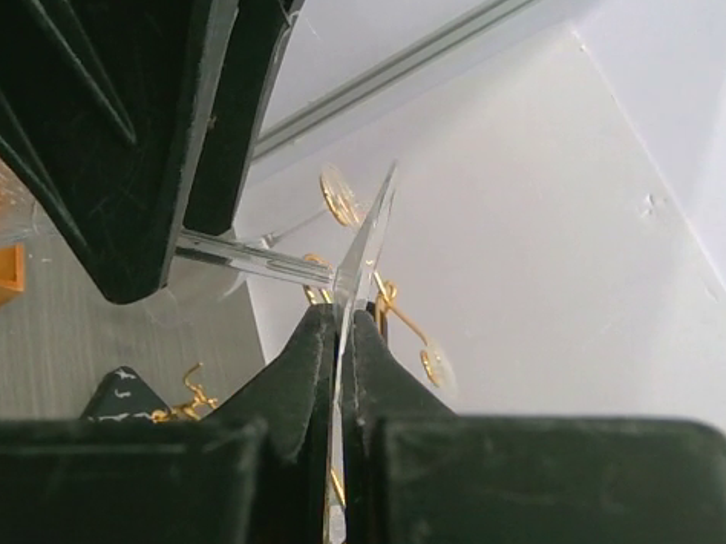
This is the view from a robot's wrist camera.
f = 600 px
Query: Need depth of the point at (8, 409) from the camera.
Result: about 48.1 centimetres
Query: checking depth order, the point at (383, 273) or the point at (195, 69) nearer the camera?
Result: the point at (195, 69)
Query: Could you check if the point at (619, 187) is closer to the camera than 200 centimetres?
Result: yep
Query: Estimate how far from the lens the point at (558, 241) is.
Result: about 77.1 centimetres
